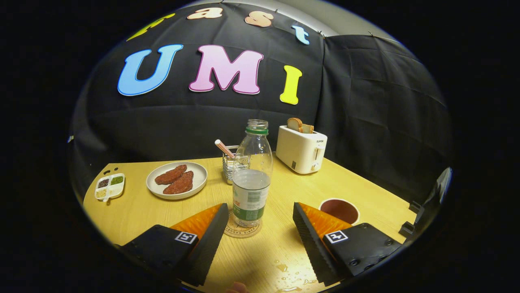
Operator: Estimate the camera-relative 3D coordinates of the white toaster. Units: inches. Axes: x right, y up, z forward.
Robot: 5.1, 0.8, 17.9
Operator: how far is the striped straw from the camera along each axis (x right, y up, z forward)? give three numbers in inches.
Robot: -4.0, 0.8, 11.6
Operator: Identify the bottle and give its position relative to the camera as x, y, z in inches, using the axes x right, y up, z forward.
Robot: -0.5, -0.3, 6.6
